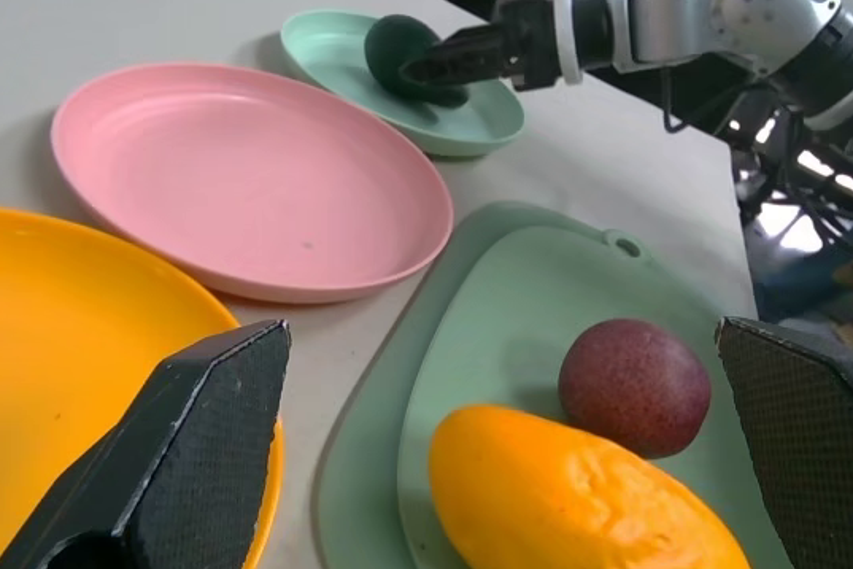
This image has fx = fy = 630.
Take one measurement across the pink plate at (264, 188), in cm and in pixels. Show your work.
Physical size ≈ 17.7 cm
Endpoints: (56, 119), (442, 247)
Size in the image = √((442 − 56)² + (247 − 119)²) = 407 px
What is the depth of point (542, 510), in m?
0.171
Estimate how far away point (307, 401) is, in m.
0.234
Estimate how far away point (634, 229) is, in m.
0.452
